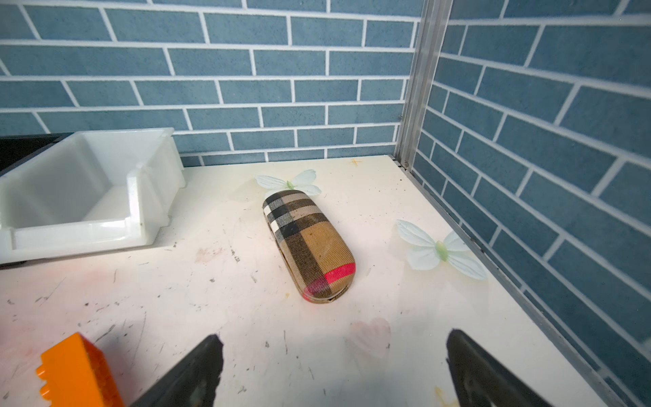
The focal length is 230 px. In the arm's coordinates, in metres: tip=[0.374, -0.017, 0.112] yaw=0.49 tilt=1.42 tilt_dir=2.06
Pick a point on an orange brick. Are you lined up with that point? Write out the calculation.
Orange brick: pixel (77, 373)
Going straight down, the gripper lands: below the picture
Offset right in the picture: about -0.164 m
Offset up in the picture: about 0.016 m
Picture right, in the arm's axes = (cos(yaw), sin(yaw)) = (cos(0.49), sin(0.49)) = (0.882, 0.471)
Picture up, in the arm's axes = (-sin(yaw), cos(yaw)) = (-0.471, 0.882)
Move = offset right * picture right + offset up * picture up = -0.164 * (0.882, 0.471) + 0.016 * (-0.471, 0.882) = (-0.152, -0.063) m
Goal = tip + move = (0.374, -0.017) + (-0.152, -0.063) = (0.222, -0.080) m
Length of the move = sqrt((-0.152)^2 + (-0.063)^2) = 0.165 m
Lined up (within 0.02 m)? 0.165 >= 0.02, so no
